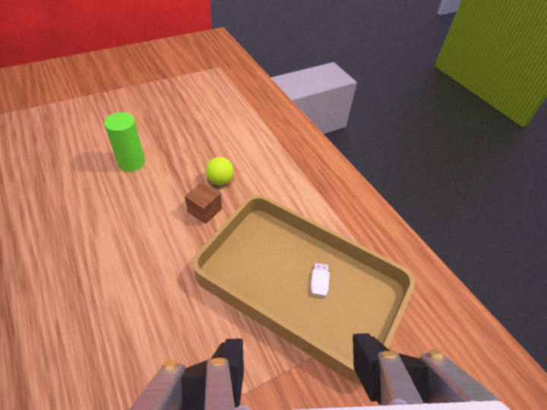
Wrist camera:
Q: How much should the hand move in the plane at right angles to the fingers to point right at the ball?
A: Approximately 2.7 in left and 3.7 in up.
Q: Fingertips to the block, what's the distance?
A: 11.7 in away.
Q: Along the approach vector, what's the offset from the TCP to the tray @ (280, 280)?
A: Still 9.8 in.
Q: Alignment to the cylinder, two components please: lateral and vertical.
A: Just 7.0 in left and 5.0 in up.
